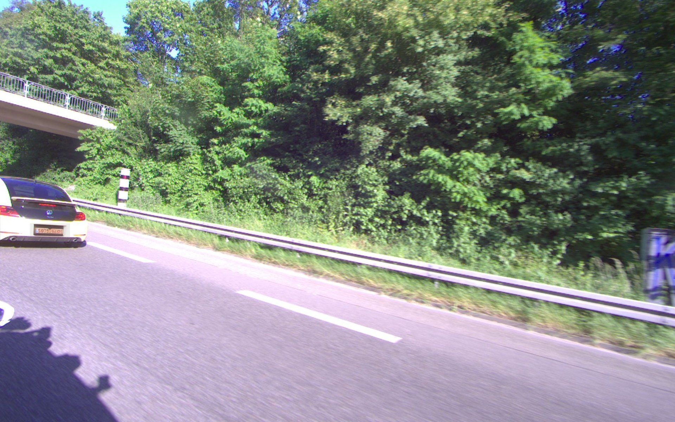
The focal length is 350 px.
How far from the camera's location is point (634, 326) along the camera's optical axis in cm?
596

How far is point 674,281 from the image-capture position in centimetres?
740

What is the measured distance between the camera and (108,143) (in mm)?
22655

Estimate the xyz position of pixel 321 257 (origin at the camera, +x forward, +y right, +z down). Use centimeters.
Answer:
(964, -48, 99)

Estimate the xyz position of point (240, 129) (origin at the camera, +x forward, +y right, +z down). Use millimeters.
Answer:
(15976, -4516, -4046)

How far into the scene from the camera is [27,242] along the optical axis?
6.54 meters

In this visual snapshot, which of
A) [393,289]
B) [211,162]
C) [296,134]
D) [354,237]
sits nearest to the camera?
[393,289]

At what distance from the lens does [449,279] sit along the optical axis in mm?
7620

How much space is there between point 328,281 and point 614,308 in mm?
5774

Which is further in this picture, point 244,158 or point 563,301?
point 244,158

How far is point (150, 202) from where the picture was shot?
638 inches

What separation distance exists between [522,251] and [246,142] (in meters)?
11.4

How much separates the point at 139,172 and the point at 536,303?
67.2 feet

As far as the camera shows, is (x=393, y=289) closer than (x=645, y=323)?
No

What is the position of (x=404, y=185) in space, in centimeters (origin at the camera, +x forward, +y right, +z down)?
(1216, 229, -118)

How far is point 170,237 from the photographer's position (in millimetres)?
12609

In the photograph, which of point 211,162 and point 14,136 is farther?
point 14,136

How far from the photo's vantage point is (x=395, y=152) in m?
12.2

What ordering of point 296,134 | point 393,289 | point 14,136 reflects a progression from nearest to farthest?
point 393,289
point 296,134
point 14,136

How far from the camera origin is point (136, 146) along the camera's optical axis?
860 inches

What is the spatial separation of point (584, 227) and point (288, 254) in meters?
8.07

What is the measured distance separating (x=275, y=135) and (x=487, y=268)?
9829mm

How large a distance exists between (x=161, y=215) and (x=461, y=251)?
35.9ft
